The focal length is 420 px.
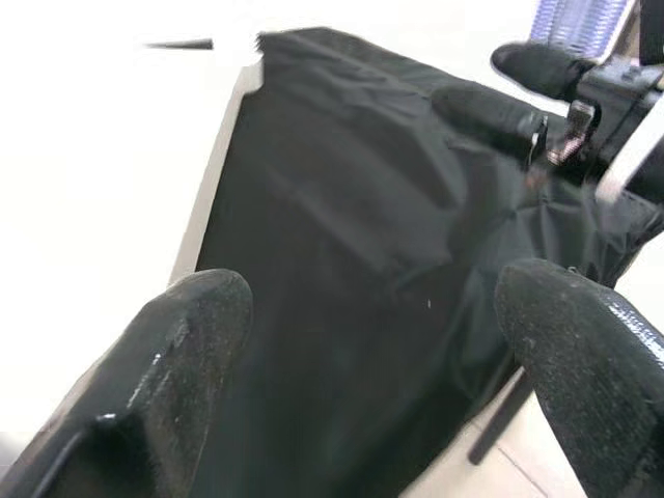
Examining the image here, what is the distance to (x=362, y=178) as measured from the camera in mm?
349

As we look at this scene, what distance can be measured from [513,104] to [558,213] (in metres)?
0.157

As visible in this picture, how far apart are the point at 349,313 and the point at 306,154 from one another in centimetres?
18.5

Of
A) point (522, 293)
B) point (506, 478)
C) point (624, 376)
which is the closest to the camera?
point (624, 376)

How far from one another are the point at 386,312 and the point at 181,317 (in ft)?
0.624

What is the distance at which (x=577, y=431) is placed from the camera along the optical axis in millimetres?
72

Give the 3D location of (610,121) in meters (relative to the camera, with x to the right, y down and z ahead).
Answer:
(0.130, -0.060, 0.198)

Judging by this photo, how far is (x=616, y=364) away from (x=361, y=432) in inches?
6.11

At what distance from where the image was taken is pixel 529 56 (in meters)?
0.246

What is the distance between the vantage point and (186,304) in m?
0.071

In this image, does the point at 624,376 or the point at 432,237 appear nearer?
the point at 624,376

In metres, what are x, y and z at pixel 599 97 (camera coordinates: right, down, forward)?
(0.126, -0.073, 0.201)

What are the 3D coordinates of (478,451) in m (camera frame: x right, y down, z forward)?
(0.280, 0.397, 0.822)

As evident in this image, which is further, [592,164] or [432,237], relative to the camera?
[432,237]

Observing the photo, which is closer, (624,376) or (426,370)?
(624,376)

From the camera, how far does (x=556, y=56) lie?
23.7cm

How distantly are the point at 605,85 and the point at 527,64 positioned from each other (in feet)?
0.192

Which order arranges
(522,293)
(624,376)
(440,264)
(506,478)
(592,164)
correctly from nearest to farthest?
(624,376)
(522,293)
(592,164)
(440,264)
(506,478)

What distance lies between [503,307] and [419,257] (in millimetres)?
184

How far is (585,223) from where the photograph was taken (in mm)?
332

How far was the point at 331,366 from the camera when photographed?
8.68 inches

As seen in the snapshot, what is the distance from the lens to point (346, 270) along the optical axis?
0.893ft

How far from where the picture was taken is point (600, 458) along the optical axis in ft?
0.219
